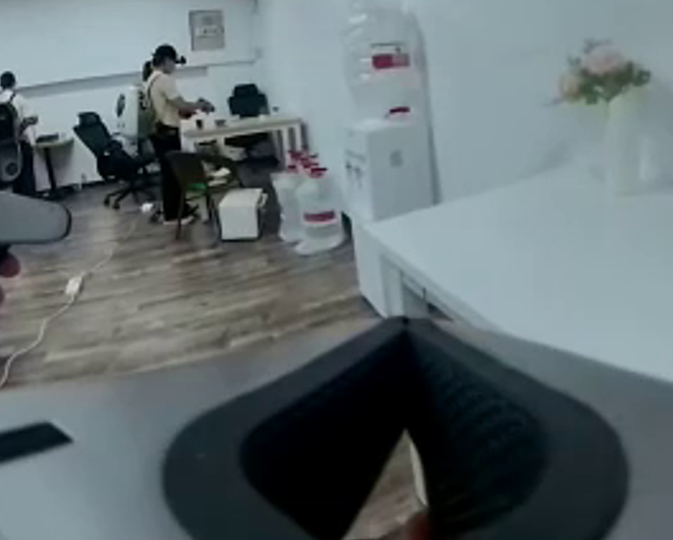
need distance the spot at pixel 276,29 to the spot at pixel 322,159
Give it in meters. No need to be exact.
1.75 m
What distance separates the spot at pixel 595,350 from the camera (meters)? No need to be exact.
0.33 m
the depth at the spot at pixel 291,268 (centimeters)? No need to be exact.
234 cm
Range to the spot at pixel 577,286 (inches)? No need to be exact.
16 in
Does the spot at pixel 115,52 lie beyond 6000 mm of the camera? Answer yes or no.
no
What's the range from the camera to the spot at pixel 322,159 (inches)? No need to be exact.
116 in
